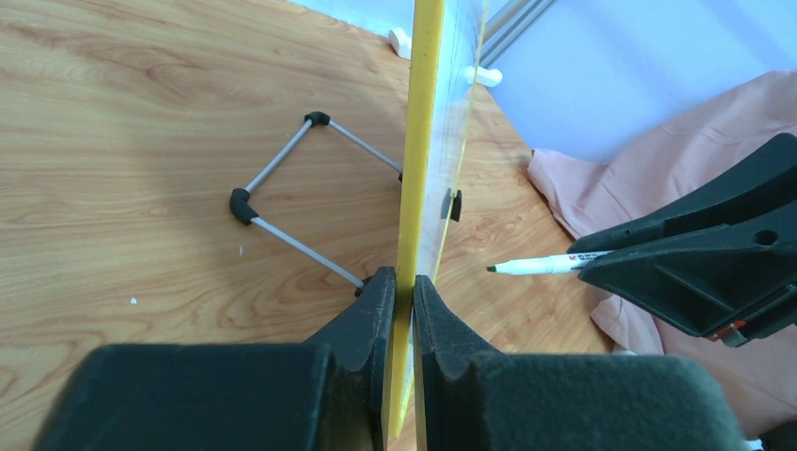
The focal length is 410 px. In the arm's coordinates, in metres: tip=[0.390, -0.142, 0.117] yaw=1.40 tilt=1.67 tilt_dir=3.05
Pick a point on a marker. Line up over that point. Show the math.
Marker: at (569, 262)
Spot straight below the gripper: (403, 280)
Offset right in the picture ≈ 0.090 m
Offset up in the picture ≈ 0.047 m
Picture right, in the arm's axes = (cos(yaw), sin(yaw)) = (cos(1.40), sin(1.40)) = (0.170, 0.985)
Picture up, in the arm's axes = (-sin(yaw), cos(yaw)) = (-0.985, 0.170)
Move = offset right * picture right + offset up * picture up = 0.090 * (0.170, 0.985) + 0.047 * (-0.985, 0.170) = (-0.031, 0.097) m
Target = tip + move = (0.390, -0.142) + (-0.031, 0.097) = (0.359, -0.045) m
Distance to move = sqrt((-0.031)^2 + 0.097^2) = 0.102 m
Lined up to begin with (within 0.02 m)? 0.102 >= 0.02, so no
